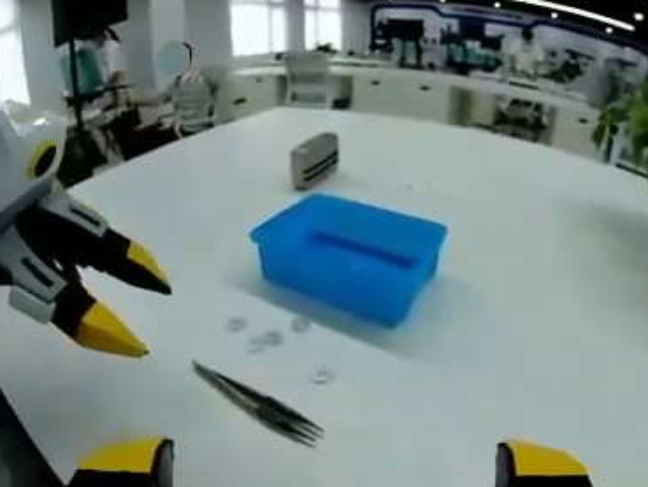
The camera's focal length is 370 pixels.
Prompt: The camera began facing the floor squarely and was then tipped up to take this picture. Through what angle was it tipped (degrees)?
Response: 59

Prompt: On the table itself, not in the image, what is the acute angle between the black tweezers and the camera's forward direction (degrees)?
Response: 56

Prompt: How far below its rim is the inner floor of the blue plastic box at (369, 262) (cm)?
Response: 4.9

